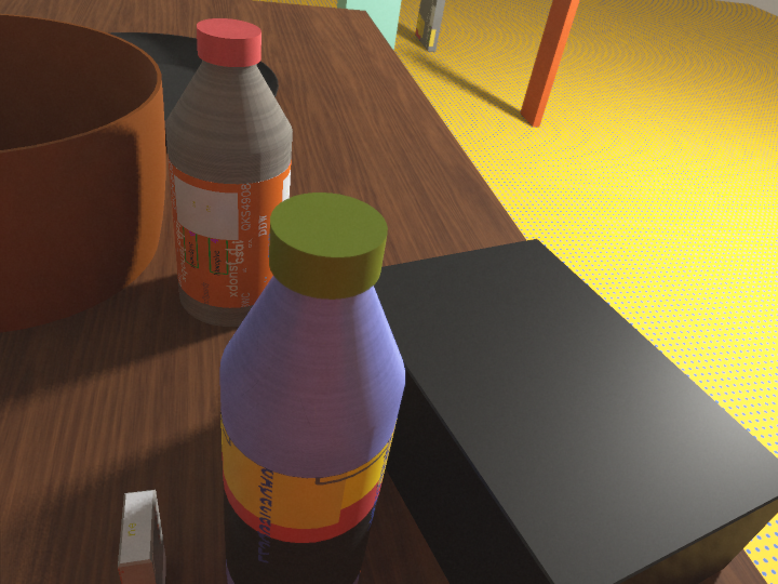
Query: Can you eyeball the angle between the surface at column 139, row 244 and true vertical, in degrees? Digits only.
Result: 9
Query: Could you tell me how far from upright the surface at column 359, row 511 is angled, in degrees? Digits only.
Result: 0
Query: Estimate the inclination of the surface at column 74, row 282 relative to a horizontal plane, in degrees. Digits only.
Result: 81
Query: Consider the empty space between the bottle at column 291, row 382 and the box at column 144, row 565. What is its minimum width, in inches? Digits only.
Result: 0.9
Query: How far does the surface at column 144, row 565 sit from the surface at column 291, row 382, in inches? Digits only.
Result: 3.8
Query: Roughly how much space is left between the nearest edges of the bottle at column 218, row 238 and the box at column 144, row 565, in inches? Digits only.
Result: 5.7
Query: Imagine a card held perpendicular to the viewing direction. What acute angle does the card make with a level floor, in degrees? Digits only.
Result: 52
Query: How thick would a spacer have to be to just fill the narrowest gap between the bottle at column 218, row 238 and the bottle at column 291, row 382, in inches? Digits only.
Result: 4.8
